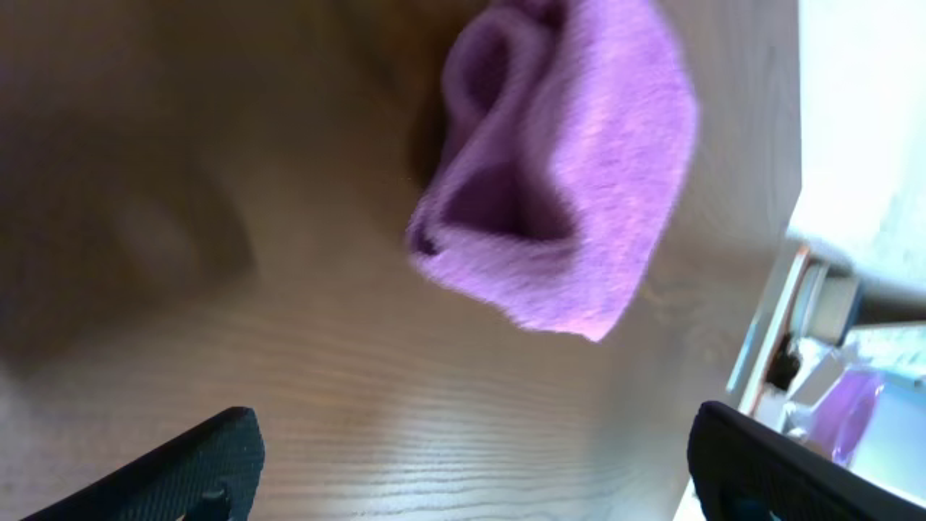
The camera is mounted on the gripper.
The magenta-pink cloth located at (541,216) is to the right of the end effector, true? Yes.
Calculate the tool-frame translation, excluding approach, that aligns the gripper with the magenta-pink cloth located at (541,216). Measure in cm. 2.3cm to the right; 2.2cm up.
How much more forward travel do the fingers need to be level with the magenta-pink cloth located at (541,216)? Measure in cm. 6.4cm.
